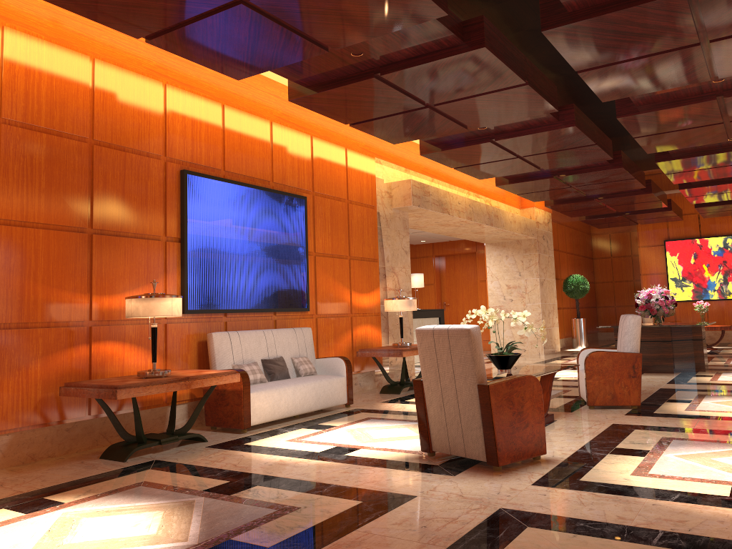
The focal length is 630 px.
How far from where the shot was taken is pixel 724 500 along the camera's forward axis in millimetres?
3394

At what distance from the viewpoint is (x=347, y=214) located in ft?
29.2

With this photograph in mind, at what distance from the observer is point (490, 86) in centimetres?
631

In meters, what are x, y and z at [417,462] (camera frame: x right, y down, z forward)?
(0.36, 1.52, 4.49)

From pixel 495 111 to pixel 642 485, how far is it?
4.50 m

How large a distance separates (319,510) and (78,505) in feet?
4.78

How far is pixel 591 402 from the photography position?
6.56 metres

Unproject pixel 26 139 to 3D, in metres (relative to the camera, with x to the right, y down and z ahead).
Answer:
(-2.73, -0.89, 5.10)

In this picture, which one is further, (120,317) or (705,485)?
(120,317)

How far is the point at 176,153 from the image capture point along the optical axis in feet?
21.0

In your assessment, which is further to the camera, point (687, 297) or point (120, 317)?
point (687, 297)

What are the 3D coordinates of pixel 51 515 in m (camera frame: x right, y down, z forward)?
(-1.76, 1.49, 3.54)

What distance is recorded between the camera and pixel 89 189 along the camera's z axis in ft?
18.3

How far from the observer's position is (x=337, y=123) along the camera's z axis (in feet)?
29.4

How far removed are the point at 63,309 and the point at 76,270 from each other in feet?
1.14

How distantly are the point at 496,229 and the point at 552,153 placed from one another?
160 inches

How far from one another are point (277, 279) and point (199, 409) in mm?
2273

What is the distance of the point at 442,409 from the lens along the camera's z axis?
448 centimetres

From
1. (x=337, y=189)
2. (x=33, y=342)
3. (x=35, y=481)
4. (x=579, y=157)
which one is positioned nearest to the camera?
(x=35, y=481)

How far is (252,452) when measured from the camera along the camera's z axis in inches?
199

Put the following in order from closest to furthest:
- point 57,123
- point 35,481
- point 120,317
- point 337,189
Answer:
1. point 35,481
2. point 57,123
3. point 120,317
4. point 337,189

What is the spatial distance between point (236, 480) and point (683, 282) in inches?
645

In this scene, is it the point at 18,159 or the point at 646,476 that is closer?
the point at 646,476
